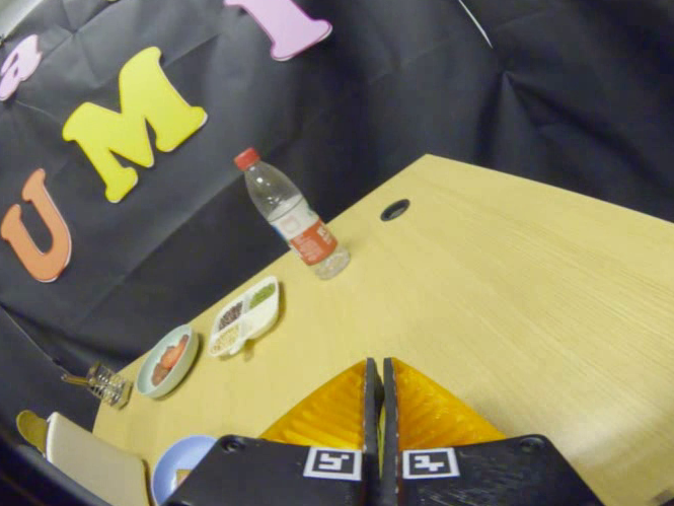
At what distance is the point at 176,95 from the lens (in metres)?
0.642

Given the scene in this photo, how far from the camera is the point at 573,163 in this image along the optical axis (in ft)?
2.168

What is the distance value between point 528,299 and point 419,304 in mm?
118

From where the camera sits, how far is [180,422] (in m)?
0.396

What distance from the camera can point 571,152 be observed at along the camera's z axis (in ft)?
2.108

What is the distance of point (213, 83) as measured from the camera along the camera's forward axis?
0.647 metres

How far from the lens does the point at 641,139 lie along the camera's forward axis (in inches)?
15.57

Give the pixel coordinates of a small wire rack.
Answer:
(102, 382)

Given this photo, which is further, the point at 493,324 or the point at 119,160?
the point at 119,160

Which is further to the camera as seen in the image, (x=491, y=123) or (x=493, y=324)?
(x=491, y=123)

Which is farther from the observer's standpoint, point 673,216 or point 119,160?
point 119,160

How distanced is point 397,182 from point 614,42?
0.565 m

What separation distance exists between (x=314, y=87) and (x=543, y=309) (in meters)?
0.725

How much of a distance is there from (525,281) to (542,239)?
0.060 meters

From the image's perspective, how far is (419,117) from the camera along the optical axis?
0.745 m

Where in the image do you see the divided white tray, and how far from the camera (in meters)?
[243,316], 0.529 meters

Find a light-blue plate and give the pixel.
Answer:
(176, 459)

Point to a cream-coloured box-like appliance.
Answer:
[91, 464]

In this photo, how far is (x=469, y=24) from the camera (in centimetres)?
60.8

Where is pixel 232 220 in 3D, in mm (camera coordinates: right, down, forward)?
(-261, -85, 778)

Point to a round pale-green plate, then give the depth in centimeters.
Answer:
[166,361], 56.3 centimeters

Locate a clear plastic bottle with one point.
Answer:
(295, 216)

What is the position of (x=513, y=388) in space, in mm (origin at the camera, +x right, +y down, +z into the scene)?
(117, 115, 187)
